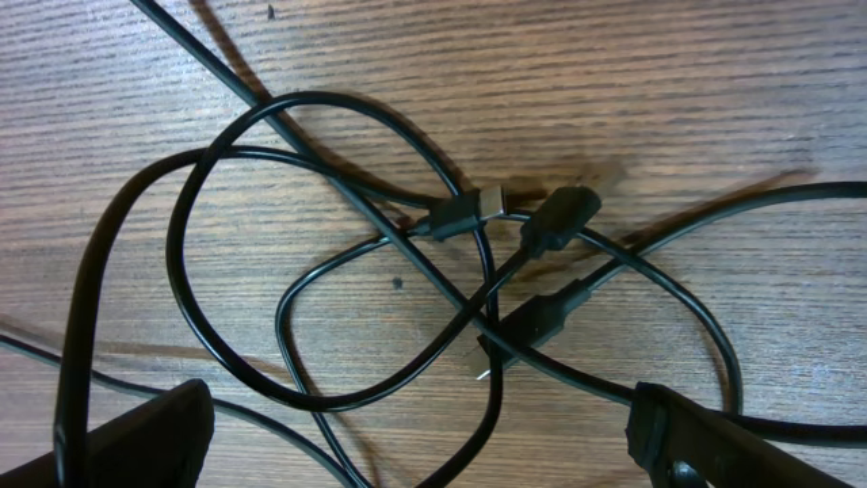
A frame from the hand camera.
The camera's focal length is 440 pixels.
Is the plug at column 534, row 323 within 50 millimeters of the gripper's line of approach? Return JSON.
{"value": true}
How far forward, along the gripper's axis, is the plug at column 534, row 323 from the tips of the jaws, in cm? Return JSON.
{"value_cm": 3.5}
